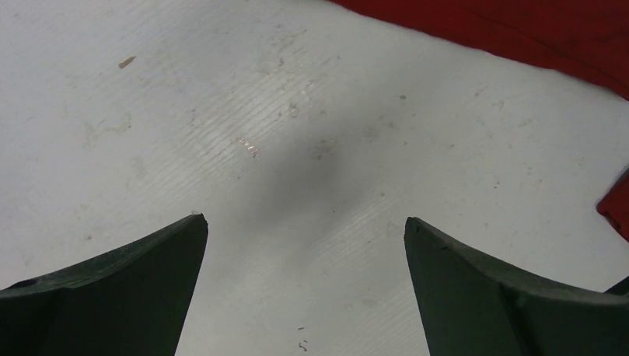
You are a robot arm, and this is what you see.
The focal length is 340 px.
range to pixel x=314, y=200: 9.2 inches
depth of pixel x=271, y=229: 9.2 inches
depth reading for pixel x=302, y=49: 8.6 inches
